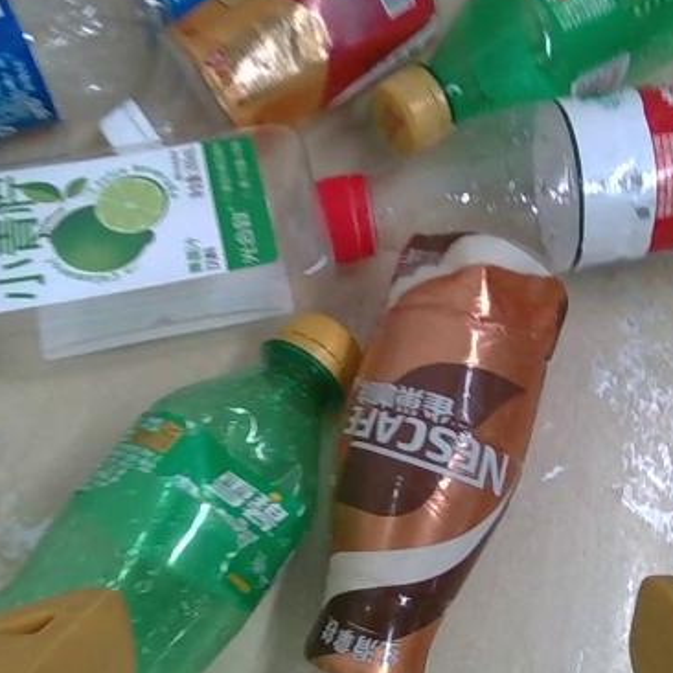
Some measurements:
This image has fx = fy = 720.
Query: Would light from a torch held at the brown Nescafe bottle at (433,467) have to travel right or left across the picture to reach the green bottle at (175,539)?
(A) right (B) left
Result: (B)
Query: Suppose the green bottle at (175,539) is dragged straight away from the brown Nescafe bottle at (433,467). Which way does it move in the camera's view, right or left?
(A) right (B) left
Result: (B)
Query: Which way should the camera turn, left or right, for the lime-label bottle at (102,262) to leave the frame before whatever is at the centre of the current view does?
(A) left (B) right
Result: (B)
